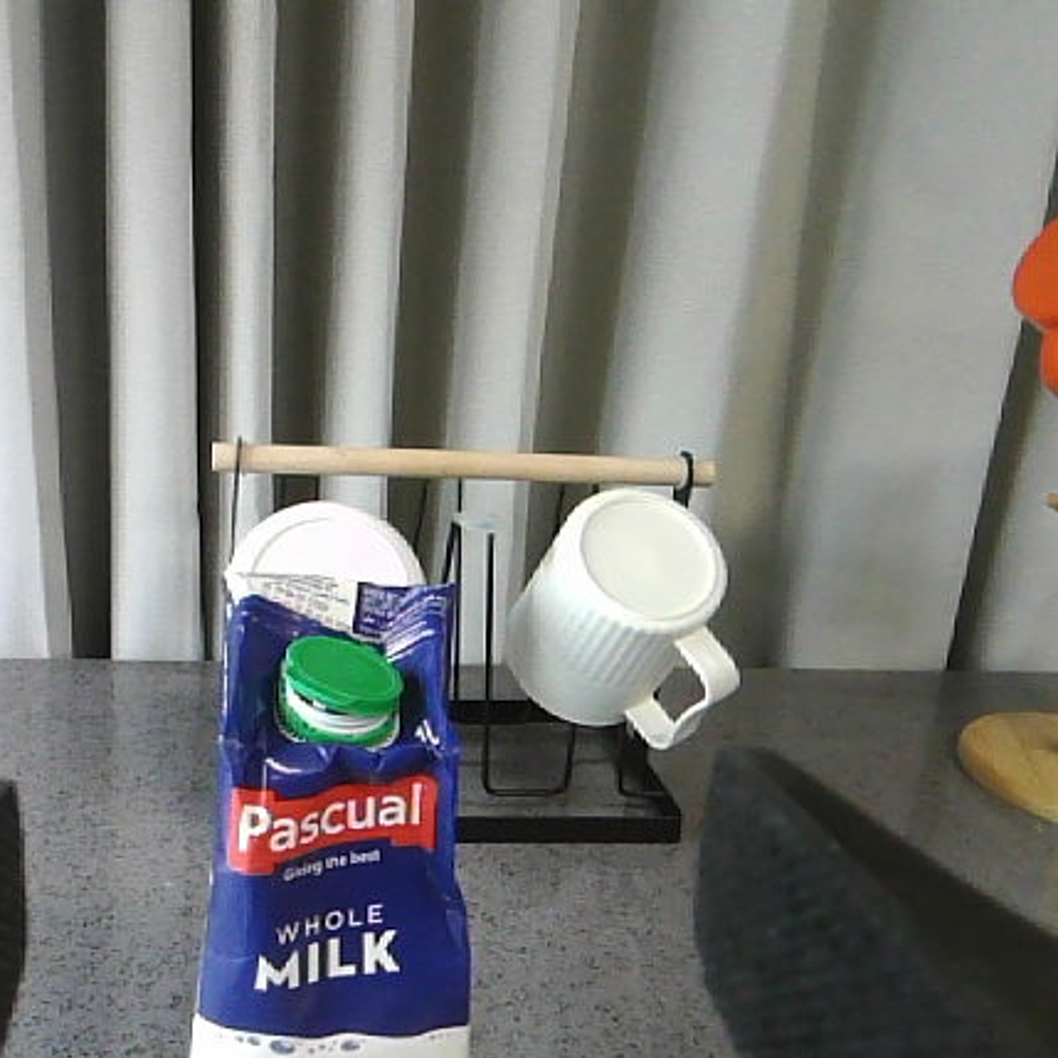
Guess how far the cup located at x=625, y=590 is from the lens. 53.1 centimeters from the camera.
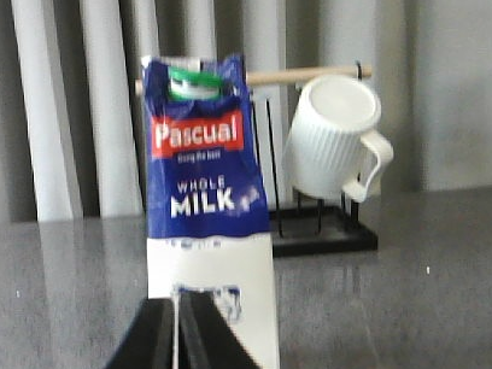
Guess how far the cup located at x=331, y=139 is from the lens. 54.9 centimeters from the camera.
